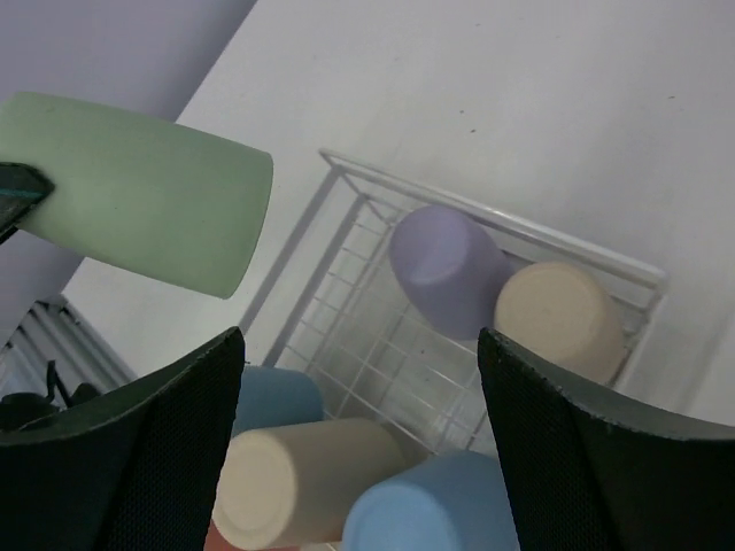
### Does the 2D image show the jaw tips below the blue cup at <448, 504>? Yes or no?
no

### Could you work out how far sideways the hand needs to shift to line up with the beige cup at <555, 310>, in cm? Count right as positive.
9.8

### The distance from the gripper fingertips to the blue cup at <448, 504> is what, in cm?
10.1

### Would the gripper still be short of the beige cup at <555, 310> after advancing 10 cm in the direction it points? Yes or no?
no

